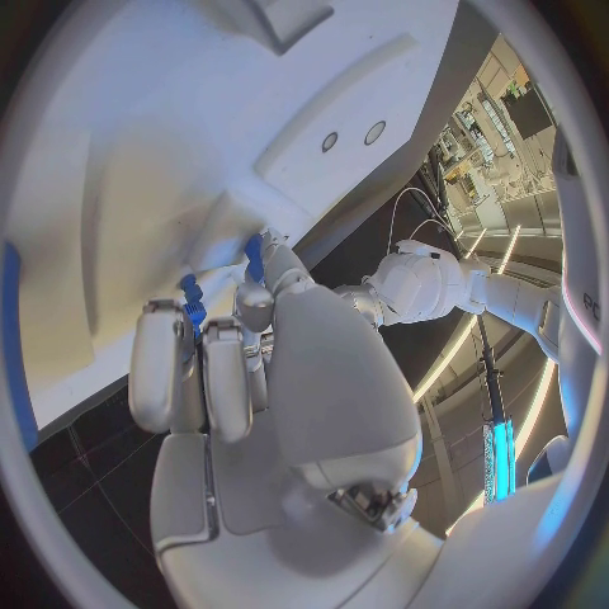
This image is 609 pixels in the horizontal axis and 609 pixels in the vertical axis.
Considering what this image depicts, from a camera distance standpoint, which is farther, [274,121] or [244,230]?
[244,230]

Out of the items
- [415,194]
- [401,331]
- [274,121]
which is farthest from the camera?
[401,331]

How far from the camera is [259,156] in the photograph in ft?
0.242

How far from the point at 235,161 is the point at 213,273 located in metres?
0.092

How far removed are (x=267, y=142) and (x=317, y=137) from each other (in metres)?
0.028

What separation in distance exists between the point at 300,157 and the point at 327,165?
3.4 cm

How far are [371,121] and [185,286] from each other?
16.2cm

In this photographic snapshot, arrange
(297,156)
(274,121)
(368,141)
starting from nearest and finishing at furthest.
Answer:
(274,121), (297,156), (368,141)

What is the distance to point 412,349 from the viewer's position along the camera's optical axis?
1.035 m

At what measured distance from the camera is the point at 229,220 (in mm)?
91

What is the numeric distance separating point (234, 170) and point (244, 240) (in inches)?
2.07

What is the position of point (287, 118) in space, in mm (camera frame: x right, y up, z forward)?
(-6, 70, 63)

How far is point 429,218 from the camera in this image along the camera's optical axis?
20.81 inches

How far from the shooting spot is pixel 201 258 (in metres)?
0.097

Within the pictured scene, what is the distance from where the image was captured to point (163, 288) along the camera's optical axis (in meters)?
0.097

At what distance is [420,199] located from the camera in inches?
20.04

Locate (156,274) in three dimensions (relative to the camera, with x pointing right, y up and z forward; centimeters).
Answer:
(-8.6, 1.4, 8.2)

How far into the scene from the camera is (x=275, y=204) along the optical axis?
11.7 cm

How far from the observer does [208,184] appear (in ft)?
0.218

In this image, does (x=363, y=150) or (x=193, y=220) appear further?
(x=363, y=150)

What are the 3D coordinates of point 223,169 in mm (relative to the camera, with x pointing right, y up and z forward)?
(-35, 51, 66)
